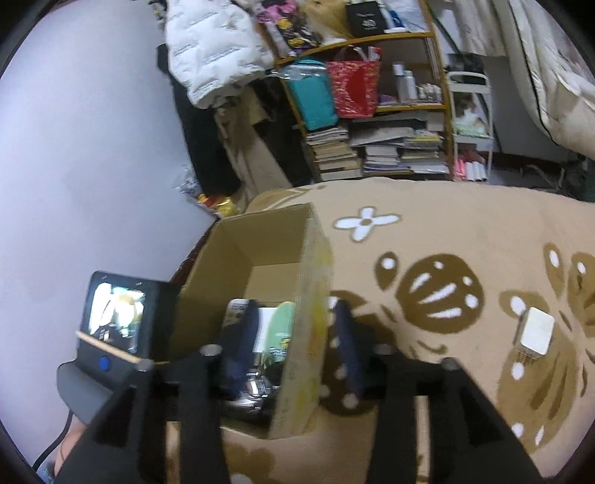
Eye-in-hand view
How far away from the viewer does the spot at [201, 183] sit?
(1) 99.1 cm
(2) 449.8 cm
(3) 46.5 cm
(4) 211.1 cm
1
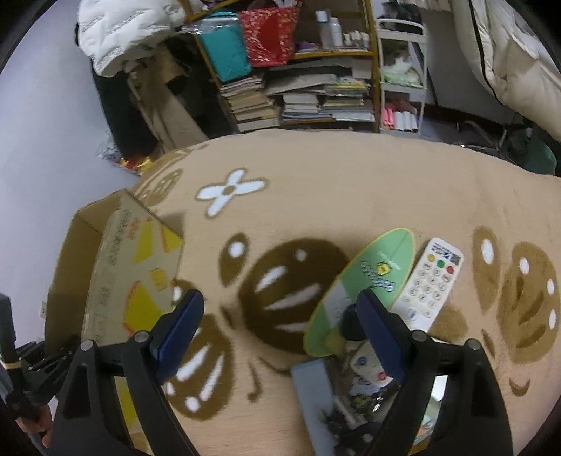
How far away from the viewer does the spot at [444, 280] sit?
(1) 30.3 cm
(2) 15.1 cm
2
